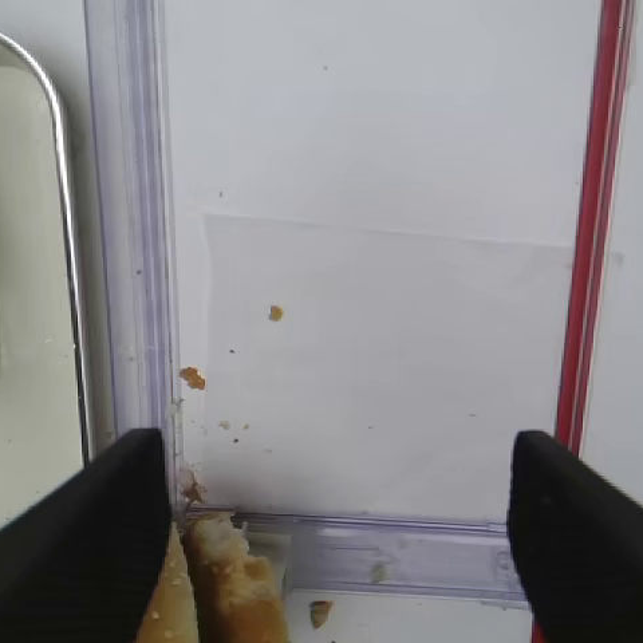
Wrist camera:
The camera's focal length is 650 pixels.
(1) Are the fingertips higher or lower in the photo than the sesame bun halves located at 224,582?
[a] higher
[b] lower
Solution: [a]
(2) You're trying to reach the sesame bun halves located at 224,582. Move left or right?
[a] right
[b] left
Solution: [b]
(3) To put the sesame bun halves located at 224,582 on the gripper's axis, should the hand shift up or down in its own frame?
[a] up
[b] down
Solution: [b]
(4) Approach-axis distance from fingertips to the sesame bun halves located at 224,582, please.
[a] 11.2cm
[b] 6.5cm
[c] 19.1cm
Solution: [b]
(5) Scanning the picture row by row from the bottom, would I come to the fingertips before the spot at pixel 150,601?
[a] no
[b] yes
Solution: [a]
